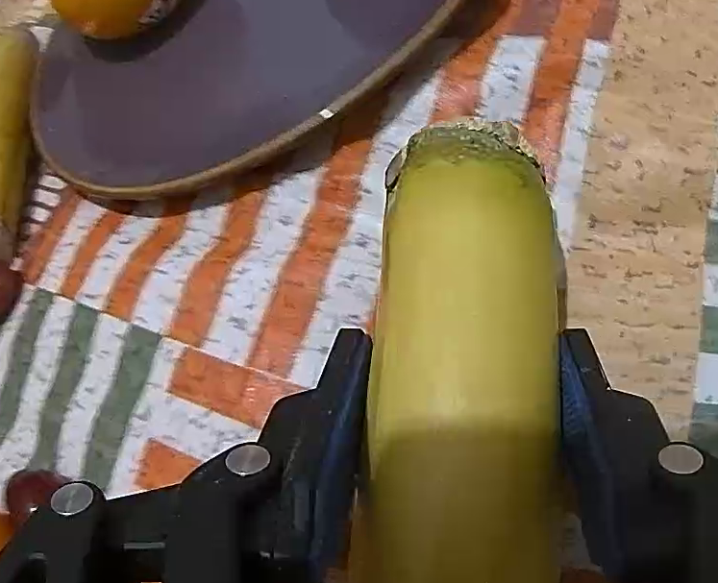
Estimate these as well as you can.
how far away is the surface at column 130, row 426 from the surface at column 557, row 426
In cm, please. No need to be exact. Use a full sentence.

The distance of the surface at column 557, row 426 from the surface at column 130, row 426 is about 10 cm.

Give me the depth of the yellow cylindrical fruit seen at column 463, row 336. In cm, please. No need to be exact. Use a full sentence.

The distance from the camera to the yellow cylindrical fruit seen at column 463, row 336 comes out to 10 cm.

